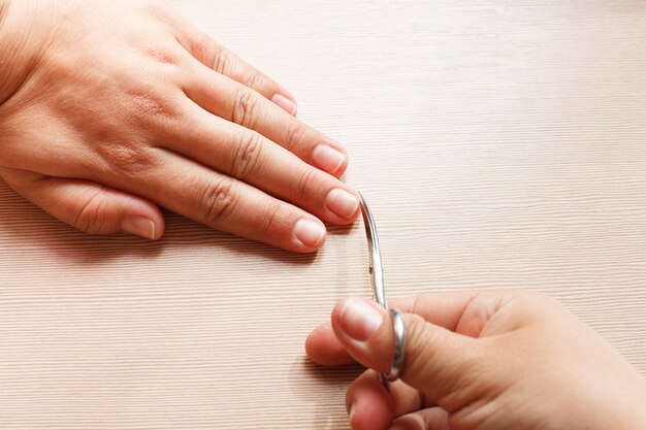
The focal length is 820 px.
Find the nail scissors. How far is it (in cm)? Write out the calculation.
Position in the image: (382, 294)
Edges: (359, 193), (398, 376)
Size in pixels = sqrt((398 - 359)**2 + (376 - 193)**2) = 187 px
Actual size ~ 8.4 cm
Distance = focal length * actual size / size in pixels = 820 * 8.4 / 187 = 36.8 cm
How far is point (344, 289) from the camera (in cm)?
39.7
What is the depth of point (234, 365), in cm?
37.7
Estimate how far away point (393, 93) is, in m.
0.452
